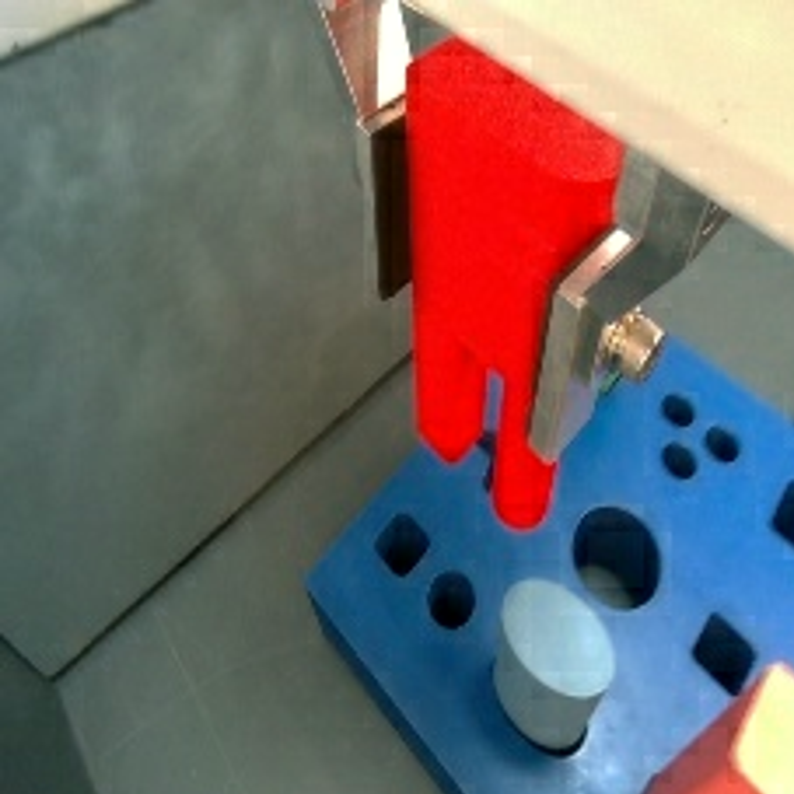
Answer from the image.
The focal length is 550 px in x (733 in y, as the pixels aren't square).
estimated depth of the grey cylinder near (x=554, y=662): 19.3 cm
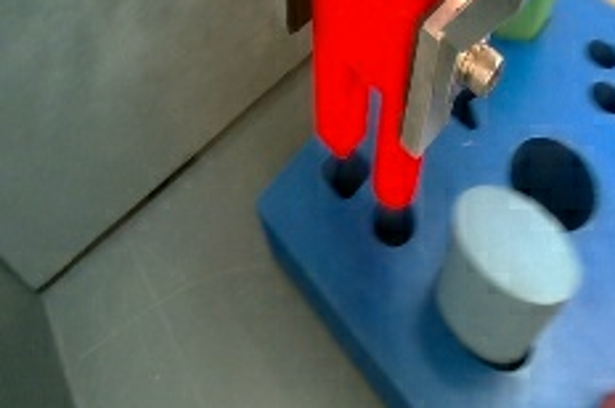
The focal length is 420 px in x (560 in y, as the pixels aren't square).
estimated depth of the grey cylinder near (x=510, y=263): 14.0 cm
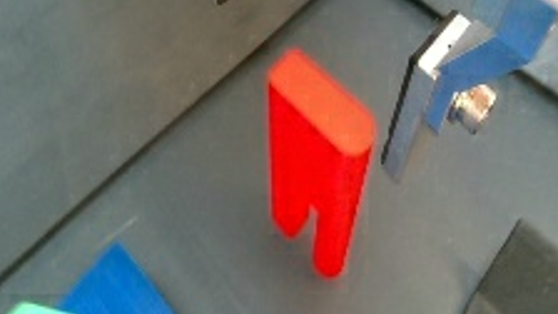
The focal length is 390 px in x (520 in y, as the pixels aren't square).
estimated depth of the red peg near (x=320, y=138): 16.8 cm
